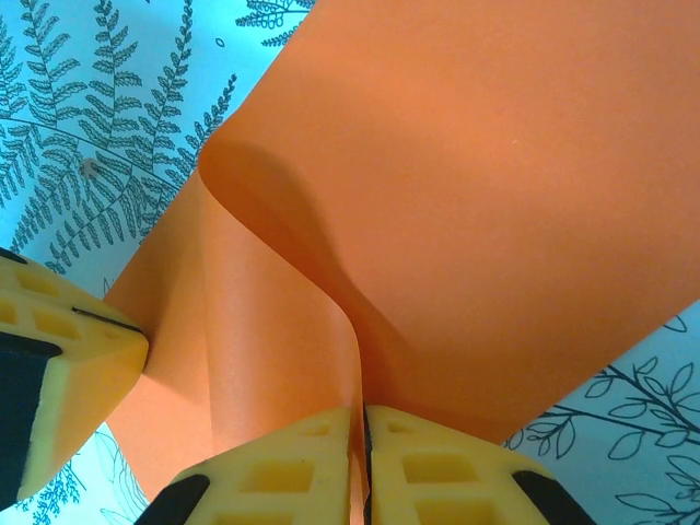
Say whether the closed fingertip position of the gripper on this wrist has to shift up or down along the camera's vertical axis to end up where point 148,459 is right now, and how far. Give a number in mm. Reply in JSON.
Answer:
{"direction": "down", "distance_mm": 23}

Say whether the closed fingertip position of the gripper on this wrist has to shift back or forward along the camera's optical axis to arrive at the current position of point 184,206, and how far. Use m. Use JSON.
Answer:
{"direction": "forward", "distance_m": 0.021}

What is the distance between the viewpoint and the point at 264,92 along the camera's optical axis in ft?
0.339

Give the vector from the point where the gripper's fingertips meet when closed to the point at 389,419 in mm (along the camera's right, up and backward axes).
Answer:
(6, 5, 12)

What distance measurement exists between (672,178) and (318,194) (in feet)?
0.220

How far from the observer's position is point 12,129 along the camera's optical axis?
14.4 centimetres

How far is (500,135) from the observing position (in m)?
0.082

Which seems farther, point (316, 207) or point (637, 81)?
point (316, 207)

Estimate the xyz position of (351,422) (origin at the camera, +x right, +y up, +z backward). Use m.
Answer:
(0.000, -0.033, -0.088)

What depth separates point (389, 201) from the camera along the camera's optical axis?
91 mm

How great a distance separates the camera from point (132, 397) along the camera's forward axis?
12.6cm

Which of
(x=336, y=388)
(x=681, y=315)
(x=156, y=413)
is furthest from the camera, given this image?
(x=156, y=413)

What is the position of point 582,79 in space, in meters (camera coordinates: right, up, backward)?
(0.041, 0.033, -0.076)

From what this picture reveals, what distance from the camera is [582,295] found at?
77mm

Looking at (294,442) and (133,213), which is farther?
(133,213)

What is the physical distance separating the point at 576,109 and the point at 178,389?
116 millimetres

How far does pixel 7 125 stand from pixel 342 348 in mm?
143

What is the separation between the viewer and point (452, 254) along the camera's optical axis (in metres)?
0.086

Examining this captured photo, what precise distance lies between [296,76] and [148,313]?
0.077 m

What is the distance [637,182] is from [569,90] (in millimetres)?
20

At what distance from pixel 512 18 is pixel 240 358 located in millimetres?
93

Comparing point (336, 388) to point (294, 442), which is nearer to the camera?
point (294, 442)

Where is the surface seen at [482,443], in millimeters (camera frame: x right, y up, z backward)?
(22, -30, -71)

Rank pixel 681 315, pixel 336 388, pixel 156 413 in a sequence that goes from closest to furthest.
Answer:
pixel 681 315, pixel 336 388, pixel 156 413

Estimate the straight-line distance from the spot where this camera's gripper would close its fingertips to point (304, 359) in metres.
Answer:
0.019

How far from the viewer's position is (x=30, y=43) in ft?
0.453

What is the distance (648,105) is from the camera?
0.072 meters
